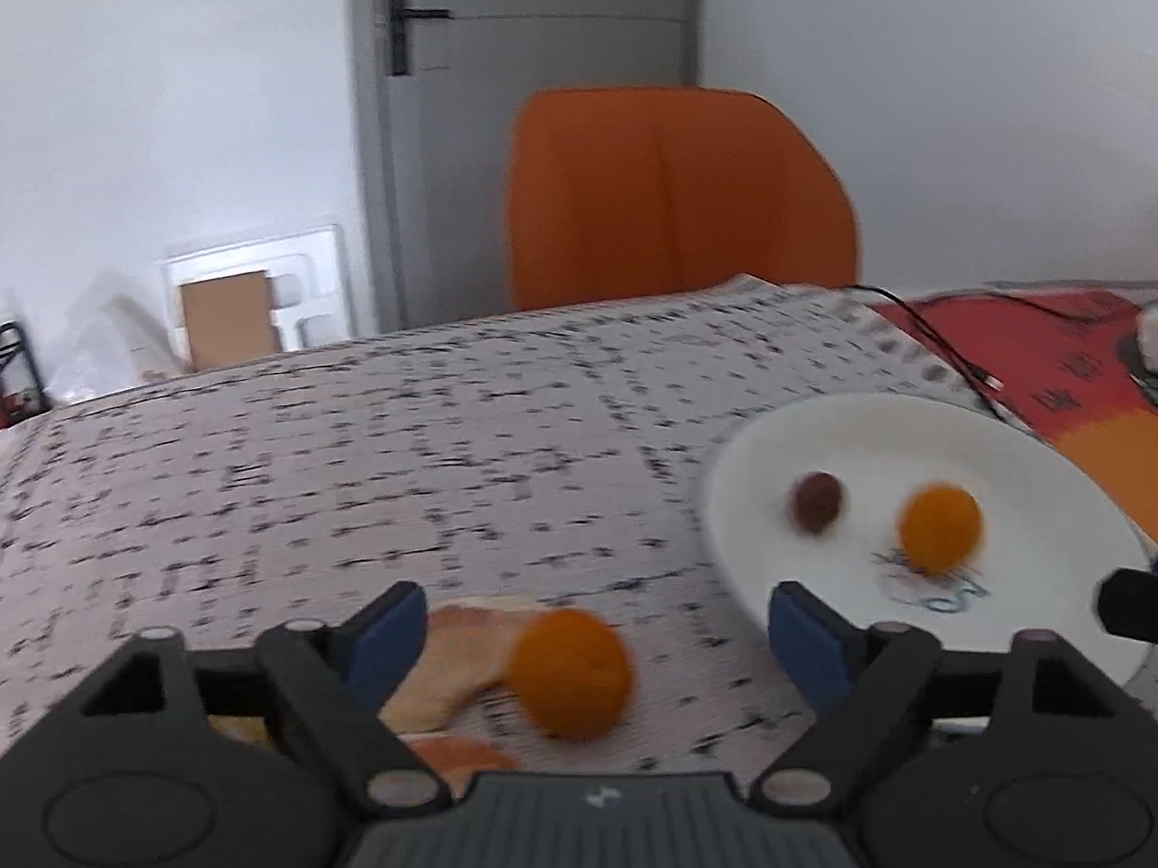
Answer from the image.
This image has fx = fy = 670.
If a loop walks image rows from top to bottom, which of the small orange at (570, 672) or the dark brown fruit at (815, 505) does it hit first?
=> the dark brown fruit
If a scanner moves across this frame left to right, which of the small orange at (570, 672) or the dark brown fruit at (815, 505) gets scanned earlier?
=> the small orange
